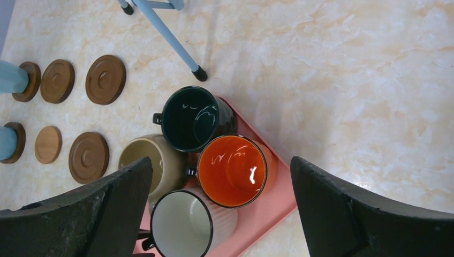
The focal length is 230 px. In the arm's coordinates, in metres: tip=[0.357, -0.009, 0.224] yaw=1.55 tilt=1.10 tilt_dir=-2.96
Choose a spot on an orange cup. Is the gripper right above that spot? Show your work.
Orange cup: pixel (237, 166)
Going straight down, the gripper lands at: (268, 168)
Error right in the image ~ -0.056 m
Error up in the image ~ 0.006 m
Image right, in the arm's axes = (cos(yaw), sin(yaw)) = (cos(1.55), sin(1.55)) = (0.021, 1.000)
Image up, in the arm's axes = (-sin(yaw), cos(yaw)) = (-1.000, 0.021)
Move = error right * image right + error up * image up = -0.056 * (0.021, 1.000) + 0.006 * (-1.000, 0.021) = (-0.007, -0.056) m
Goal = tip + move = (0.357, -0.009) + (-0.007, -0.056) = (0.350, -0.065) m
Distance to move = sqrt((-0.007)**2 + (-0.056)**2) = 0.056 m
Lined up (within 0.02 m)? 0.056 >= 0.02, so no
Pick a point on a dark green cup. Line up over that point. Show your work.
Dark green cup: pixel (196, 119)
Going straight down, the gripper lands at: (268, 168)
Error right in the image ~ -0.127 m
Error up in the image ~ 0.083 m
Image right, in the arm's axes = (cos(yaw), sin(yaw)) = (cos(1.55), sin(1.55)) = (0.021, 1.000)
Image up, in the arm's axes = (-sin(yaw), cos(yaw)) = (-1.000, 0.021)
Move = error right * image right + error up * image up = -0.127 * (0.021, 1.000) + 0.083 * (-1.000, 0.021) = (-0.086, -0.125) m
Goal = tip + move = (0.357, -0.009) + (-0.086, -0.125) = (0.271, -0.134) m
Distance to move = sqrt((-0.086)**2 + (-0.125)**2) = 0.152 m
Lined up before the move (within 0.02 m)? 0.152 >= 0.02, so no
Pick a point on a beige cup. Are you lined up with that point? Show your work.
Beige cup: pixel (149, 145)
Going straight down, the gripper lands at: (268, 168)
Error right in the image ~ -0.169 m
Error up in the image ~ 0.033 m
Image right, in the arm's axes = (cos(yaw), sin(yaw)) = (cos(1.55), sin(1.55)) = (0.021, 1.000)
Image up, in the arm's axes = (-sin(yaw), cos(yaw)) = (-1.000, 0.021)
Move = error right * image right + error up * image up = -0.169 * (0.021, 1.000) + 0.033 * (-1.000, 0.021) = (-0.037, -0.168) m
Goal = tip + move = (0.357, -0.009) + (-0.037, -0.168) = (0.320, -0.177) m
Distance to move = sqrt((-0.037)**2 + (-0.168)**2) = 0.172 m
Lined up (within 0.02 m)? 0.172 >= 0.02, so no
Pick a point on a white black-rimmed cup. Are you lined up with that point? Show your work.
White black-rimmed cup: pixel (193, 224)
Going straight down, the gripper lands at: (268, 168)
Error right in the image ~ -0.101 m
Error up in the image ~ -0.072 m
Image right, in the arm's axes = (cos(yaw), sin(yaw)) = (cos(1.55), sin(1.55)) = (0.021, 1.000)
Image up, in the arm's axes = (-sin(yaw), cos(yaw)) = (-1.000, 0.021)
Move = error right * image right + error up * image up = -0.101 * (0.021, 1.000) + (-0.072) * (-1.000, 0.021) = (0.070, -0.103) m
Goal = tip + move = (0.357, -0.009) + (0.070, -0.103) = (0.427, -0.112) m
Distance to move = sqrt(0.070**2 + (-0.103)**2) = 0.125 m
Lined up (within 0.02 m)? 0.125 >= 0.02, so no
